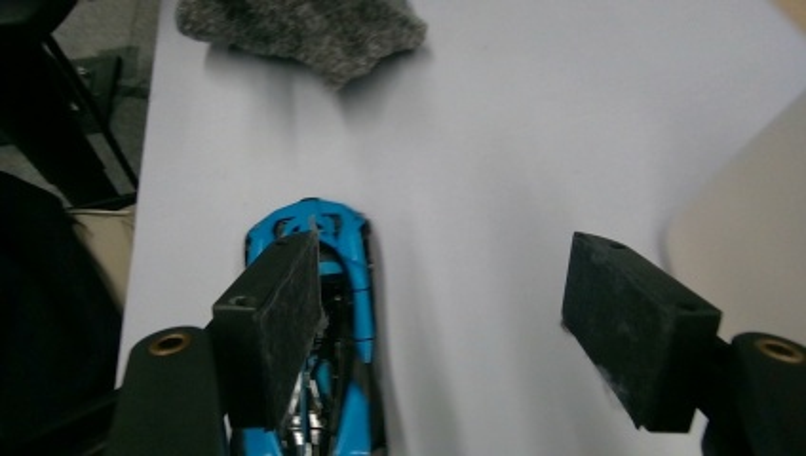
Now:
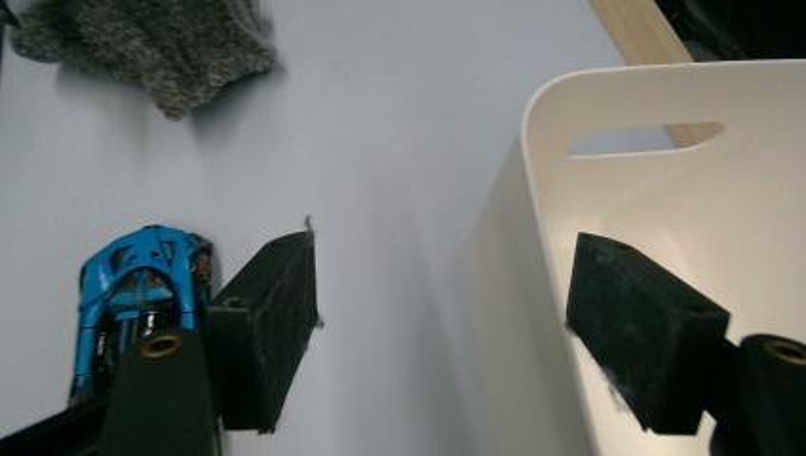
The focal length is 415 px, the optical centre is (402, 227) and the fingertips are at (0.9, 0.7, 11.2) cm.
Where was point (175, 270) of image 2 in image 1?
[343, 244]
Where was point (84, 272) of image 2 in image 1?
[248, 242]
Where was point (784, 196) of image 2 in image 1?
out of view
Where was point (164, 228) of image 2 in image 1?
[324, 202]
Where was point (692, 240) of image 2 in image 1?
out of view
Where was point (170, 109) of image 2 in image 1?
[334, 76]
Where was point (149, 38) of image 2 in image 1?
[317, 5]
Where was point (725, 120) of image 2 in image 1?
out of view
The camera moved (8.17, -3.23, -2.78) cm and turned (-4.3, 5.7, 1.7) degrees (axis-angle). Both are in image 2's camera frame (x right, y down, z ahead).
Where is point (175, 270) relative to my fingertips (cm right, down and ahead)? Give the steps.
Match in image 1: (343, 244)
Lens distortion: small
Corrected for the turn = (343, 244) rotated by (4.3, -5.7, -1.7) degrees = (300, 215)
Disparity in x = 300 - 175 = 125 px
Pixels from centre = 300 - 402 = -102 px
Depth = (focal length * move right - pixels from centre * move ahead) / disparity = (415 * 8.17 - (-102) * (-2.78)) / 125 = (3390.55 - 283.56) / 125 = 3106.99 / 125 = 24.9 cm
Right of the camera = (x - centre x) * depth / focal length = (175 - 402) * 24.9 / 415 = -13.6 cm
Down from the camera = (y - centre y) * depth / focal length = (270 - 227) * 24.9 / 415 = 2.6 cm
Offset = (right, down, depth) - fingertips = (-13.6, 2.6, 24.9) - (0.9, 0.7, 11.2) = (-14.5, 1.9, 13.7) cm
Would the fingertips close on that exact spot? no
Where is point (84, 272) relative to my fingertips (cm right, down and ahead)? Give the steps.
Match in image 1: (248, 242)
Lens distortion: small
Corrected for the turn = (248, 242) rotated by (4.3, -5.7, -1.7) degrees = (199, 216)
Disparity in x = 199 - 84 = 115 px
Pixels from centre = 199 - 402 = -203 px
Depth = (focal length * move right - pixels from centre * move ahead) / disparity = (415 * 8.17 - (-203) * (-2.78)) / 115 = (3390.55 - 564.34) / 115 = 2826.21 / 115 = 24.6 cm
Right of the camera ~ -19.1 cm
Down from the camera ~ 2.7 cm
Offset = (right, down, depth) - fingertips = (-19.1, 2.7, 24.6) - (0.9, 0.7, 11.2) = (-20.0, 2.0, 13.4) cm
Would the fingertips close on that exact spot? no
